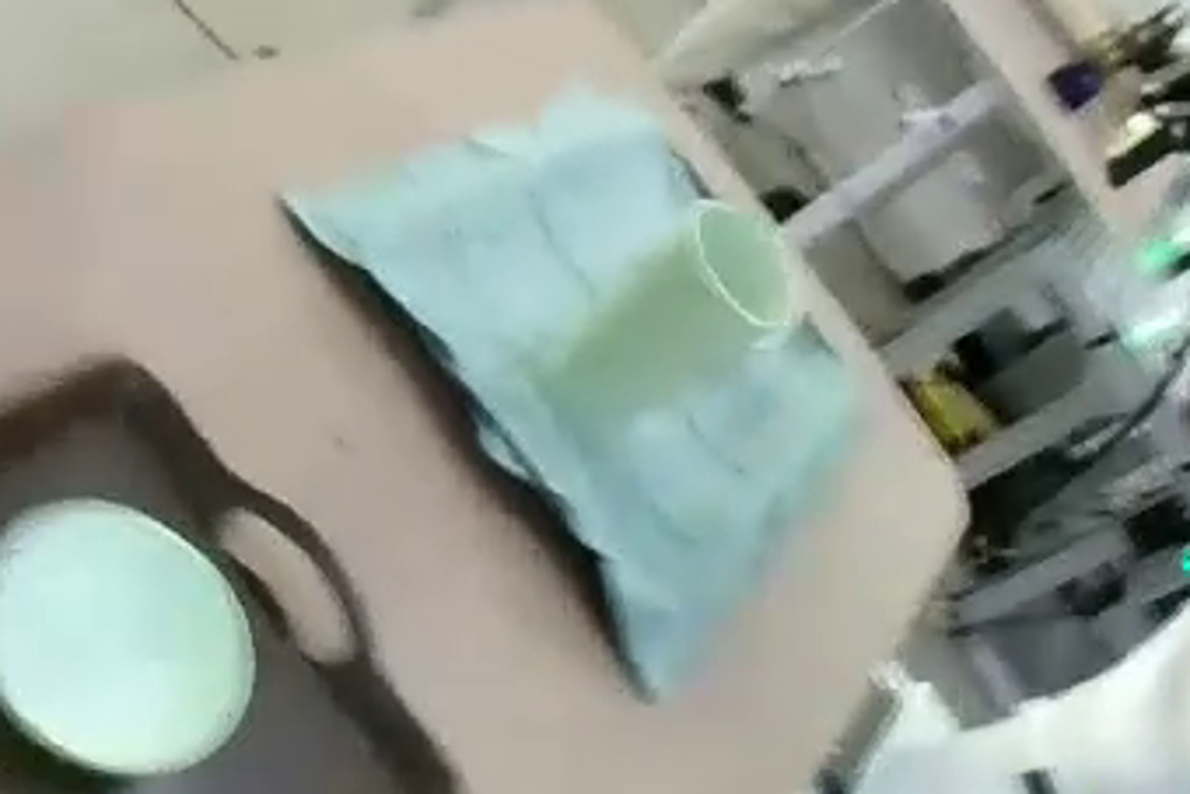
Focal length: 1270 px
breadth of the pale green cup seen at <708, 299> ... 8.2 cm.
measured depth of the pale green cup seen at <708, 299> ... 69.8 cm.
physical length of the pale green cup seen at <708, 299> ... 16.7 cm.
